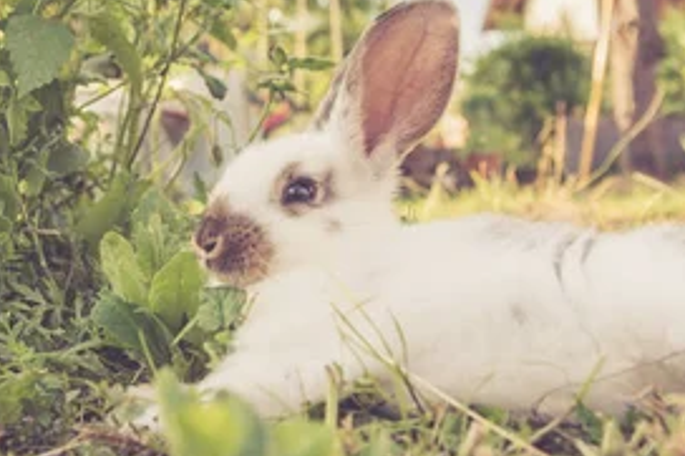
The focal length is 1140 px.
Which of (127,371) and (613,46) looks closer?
(127,371)

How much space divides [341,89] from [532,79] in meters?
12.0

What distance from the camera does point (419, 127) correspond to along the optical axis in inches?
84.1

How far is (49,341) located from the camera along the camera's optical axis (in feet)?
7.07

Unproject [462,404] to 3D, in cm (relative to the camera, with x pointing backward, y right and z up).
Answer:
(-168, 17, -25)

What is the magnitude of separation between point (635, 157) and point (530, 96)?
2170 millimetres

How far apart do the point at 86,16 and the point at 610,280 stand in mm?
1273

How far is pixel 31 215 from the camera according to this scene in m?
2.45

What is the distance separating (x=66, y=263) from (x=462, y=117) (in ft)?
36.2

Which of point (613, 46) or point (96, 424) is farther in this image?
point (613, 46)

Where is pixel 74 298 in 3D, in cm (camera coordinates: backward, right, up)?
(-244, -57, -15)

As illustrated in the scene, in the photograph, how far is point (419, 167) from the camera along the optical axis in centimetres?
958

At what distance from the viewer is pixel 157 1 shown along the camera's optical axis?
8.71 ft

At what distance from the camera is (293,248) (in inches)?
76.2

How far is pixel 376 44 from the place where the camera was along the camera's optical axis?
210cm

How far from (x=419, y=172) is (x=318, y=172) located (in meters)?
7.51

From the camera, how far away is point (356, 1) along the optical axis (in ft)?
45.1

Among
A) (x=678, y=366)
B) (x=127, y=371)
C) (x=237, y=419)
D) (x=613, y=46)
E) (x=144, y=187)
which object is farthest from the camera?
(x=613, y=46)

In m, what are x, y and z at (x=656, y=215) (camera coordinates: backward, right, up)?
(-5.76, 1.54, 0.07)

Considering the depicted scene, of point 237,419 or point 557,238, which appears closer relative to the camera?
point 237,419

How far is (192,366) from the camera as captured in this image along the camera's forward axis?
2.06 meters

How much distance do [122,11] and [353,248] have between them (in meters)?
0.94

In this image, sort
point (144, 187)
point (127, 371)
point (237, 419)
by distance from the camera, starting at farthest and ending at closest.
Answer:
1. point (144, 187)
2. point (127, 371)
3. point (237, 419)
